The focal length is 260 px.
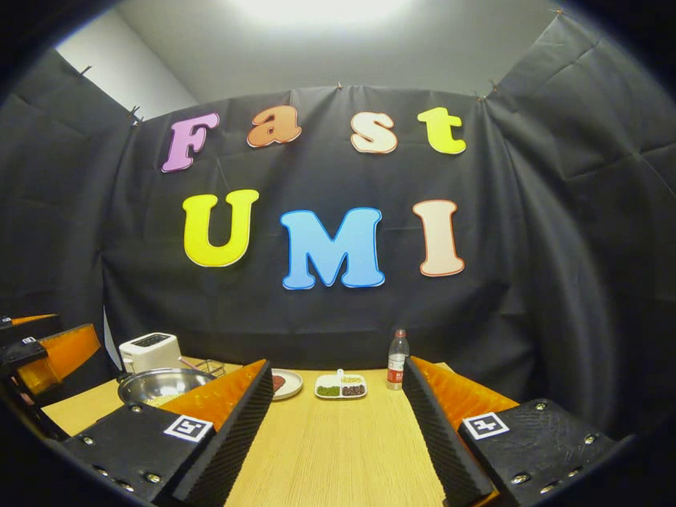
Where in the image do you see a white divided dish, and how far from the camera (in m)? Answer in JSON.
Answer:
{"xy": [340, 386], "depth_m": 0.707}

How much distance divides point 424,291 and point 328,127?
2.650 ft

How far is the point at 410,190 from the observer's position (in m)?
0.89

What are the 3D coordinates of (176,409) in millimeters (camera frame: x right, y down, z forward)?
(-71, 77, 77)

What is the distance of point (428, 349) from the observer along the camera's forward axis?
0.84 meters

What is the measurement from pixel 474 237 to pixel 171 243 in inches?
45.76

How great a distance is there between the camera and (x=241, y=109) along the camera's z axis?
99.4 cm

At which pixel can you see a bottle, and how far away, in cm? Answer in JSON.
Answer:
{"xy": [395, 359], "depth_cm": 67.7}

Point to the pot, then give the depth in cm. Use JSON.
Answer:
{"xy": [161, 383], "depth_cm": 48.0}

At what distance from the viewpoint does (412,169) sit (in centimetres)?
89.8

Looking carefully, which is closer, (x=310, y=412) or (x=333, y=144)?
(x=310, y=412)

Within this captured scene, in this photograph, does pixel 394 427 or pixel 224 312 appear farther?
pixel 224 312

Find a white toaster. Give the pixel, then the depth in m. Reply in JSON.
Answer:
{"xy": [149, 352], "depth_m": 0.561}

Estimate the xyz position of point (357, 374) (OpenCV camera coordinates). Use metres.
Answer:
(0.066, 0.459, 0.778)

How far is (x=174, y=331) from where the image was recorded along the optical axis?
856 mm

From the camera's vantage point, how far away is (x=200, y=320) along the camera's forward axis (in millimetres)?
865

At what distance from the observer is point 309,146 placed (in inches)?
36.61

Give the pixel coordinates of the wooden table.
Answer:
[333, 476]

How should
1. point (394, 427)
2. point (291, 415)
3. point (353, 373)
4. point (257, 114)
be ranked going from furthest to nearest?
point (257, 114) > point (353, 373) > point (291, 415) > point (394, 427)

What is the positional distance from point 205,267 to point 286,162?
1.786 feet

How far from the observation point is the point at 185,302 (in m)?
0.87

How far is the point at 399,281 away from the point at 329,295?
0.24 metres
